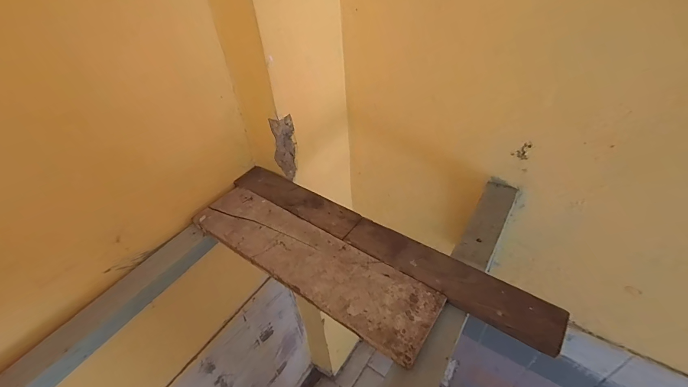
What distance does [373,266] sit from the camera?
0.535 meters

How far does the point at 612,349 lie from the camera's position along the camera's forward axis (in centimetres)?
77.5

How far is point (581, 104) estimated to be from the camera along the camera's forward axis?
536 millimetres

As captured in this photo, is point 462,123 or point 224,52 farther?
point 462,123

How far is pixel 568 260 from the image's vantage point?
0.704m

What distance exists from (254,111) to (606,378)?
1.106m

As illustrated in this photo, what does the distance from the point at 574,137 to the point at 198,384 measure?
1.010m

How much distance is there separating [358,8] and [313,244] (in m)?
0.493

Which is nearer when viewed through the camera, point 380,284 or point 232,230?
point 380,284

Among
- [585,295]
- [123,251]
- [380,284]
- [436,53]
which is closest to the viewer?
[380,284]

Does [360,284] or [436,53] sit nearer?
[360,284]

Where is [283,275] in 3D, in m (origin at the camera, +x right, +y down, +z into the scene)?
(-0.098, 0.135, 0.527)

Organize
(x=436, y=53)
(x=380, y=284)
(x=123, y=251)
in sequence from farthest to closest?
(x=436, y=53) > (x=123, y=251) > (x=380, y=284)

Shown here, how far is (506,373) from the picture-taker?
3.546 feet

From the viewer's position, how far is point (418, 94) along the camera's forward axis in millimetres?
721

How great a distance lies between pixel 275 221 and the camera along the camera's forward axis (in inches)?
24.37

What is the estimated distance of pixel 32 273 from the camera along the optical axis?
1.481 feet

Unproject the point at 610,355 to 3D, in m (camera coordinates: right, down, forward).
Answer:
(0.652, 0.397, 0.789)

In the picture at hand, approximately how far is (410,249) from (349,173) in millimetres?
404

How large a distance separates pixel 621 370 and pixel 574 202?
511 mm

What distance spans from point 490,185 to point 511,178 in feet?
0.156

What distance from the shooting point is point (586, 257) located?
68.4 centimetres

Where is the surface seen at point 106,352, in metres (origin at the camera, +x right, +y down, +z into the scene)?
(-0.529, 0.354, 0.719)
